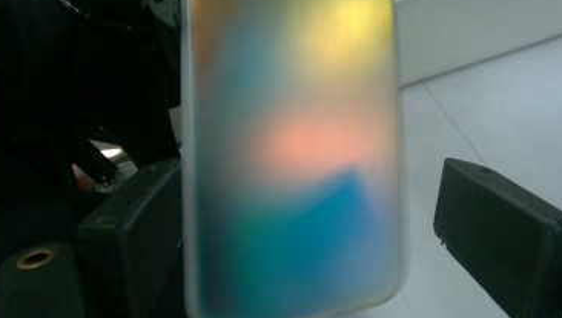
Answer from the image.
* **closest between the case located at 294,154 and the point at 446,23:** the case located at 294,154
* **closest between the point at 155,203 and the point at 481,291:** the point at 155,203
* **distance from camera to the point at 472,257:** 7.5 cm
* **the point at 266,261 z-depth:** 8.3 cm
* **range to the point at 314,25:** 8.8 cm
